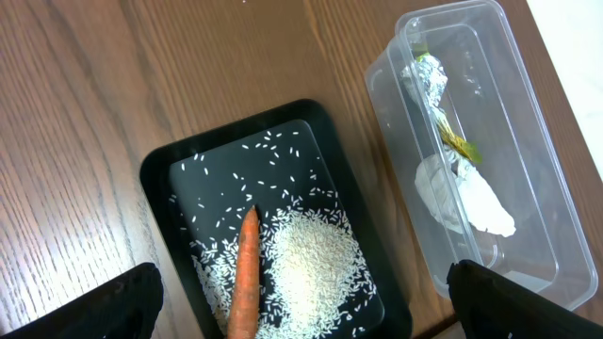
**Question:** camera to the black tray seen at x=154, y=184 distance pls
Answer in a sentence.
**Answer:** The black tray seen at x=154, y=184 sits about 28.7 centimetres away.

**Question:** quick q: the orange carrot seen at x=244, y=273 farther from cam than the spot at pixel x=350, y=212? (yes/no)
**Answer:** no

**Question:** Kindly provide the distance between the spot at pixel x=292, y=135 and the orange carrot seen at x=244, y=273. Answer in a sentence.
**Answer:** The distance is about 15.0 centimetres.

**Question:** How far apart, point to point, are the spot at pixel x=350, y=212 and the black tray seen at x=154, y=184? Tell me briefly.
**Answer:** Just about 20.0 centimetres.

